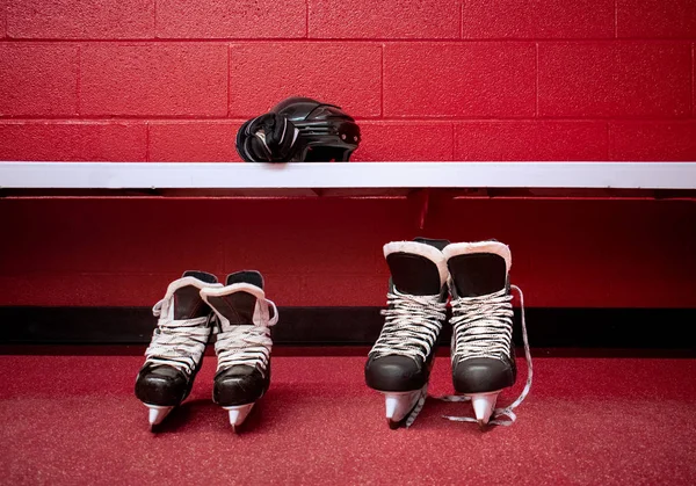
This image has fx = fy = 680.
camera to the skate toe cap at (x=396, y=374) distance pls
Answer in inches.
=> About 38in.
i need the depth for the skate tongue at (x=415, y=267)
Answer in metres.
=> Close to 1.05m.
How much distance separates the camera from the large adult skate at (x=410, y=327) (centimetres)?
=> Somewhere near 105cm.
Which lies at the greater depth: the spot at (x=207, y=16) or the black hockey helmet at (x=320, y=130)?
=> The spot at (x=207, y=16) is the more distant one.
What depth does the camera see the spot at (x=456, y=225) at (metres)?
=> 1.62m from the camera.
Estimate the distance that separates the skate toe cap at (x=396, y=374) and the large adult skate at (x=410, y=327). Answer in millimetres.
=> ~99mm
